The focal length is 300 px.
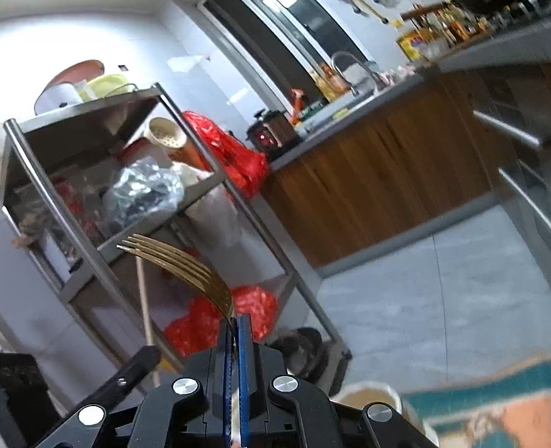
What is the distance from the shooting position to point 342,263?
1.843m

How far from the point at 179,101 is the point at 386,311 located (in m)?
1.607

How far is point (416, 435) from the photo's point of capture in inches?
2.16

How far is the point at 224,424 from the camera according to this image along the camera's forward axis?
64 mm

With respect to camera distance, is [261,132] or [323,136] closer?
[323,136]

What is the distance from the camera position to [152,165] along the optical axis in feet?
2.501

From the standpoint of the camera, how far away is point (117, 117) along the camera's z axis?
0.873 metres

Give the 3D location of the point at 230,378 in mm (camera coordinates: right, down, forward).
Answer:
(-13, 47, 82)

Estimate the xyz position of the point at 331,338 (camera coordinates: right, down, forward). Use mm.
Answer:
(232, 449, 1139)

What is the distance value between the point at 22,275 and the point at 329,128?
1466 mm

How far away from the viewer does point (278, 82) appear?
2149 mm

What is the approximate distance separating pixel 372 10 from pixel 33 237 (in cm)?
213.4

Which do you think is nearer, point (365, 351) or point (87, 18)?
point (365, 351)

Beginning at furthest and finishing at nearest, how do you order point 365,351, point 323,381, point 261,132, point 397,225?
point 261,132
point 397,225
point 365,351
point 323,381

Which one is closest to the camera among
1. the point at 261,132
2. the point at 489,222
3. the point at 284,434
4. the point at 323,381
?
the point at 284,434

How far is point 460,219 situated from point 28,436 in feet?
5.886

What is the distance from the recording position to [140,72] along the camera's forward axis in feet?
4.917

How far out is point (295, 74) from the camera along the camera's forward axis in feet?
6.809

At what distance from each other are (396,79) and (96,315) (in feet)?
6.332

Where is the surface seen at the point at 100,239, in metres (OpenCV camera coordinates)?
(-0.458, 0.034, 0.701)

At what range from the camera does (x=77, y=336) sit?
0.726 m

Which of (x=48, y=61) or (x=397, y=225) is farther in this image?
(x=397, y=225)

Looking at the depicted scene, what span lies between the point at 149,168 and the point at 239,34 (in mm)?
1881
